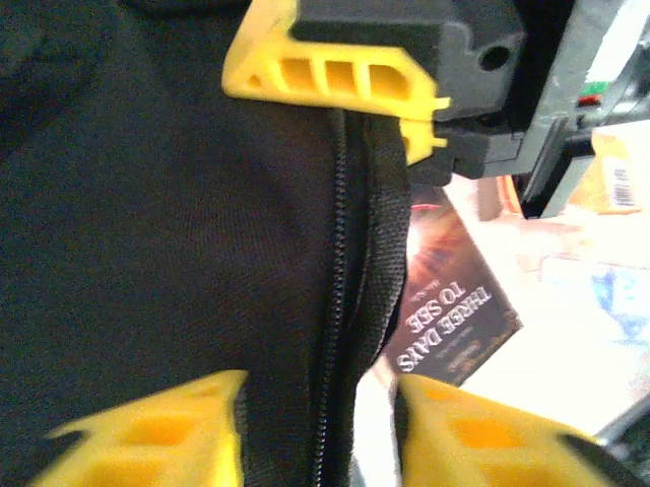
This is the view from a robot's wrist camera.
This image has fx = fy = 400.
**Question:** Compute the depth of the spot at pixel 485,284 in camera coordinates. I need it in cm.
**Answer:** Approximately 36.4 cm.

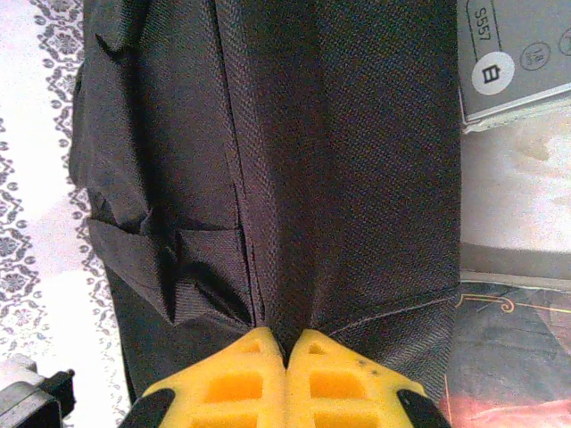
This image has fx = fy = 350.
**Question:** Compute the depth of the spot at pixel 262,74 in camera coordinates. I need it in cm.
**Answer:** Approximately 8.4 cm.

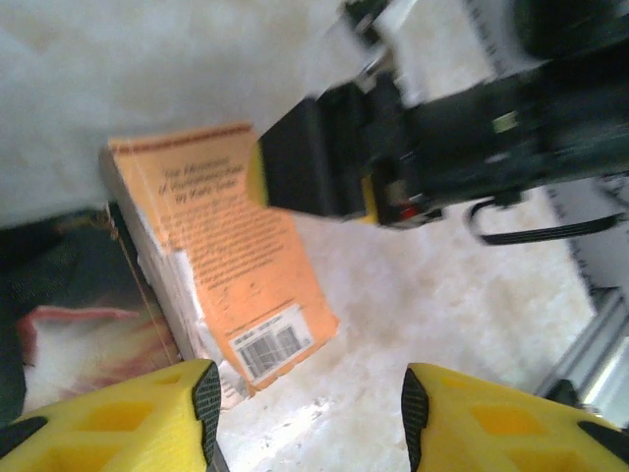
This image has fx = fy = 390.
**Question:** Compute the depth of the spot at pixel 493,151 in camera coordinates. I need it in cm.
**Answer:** Approximately 17.2 cm.

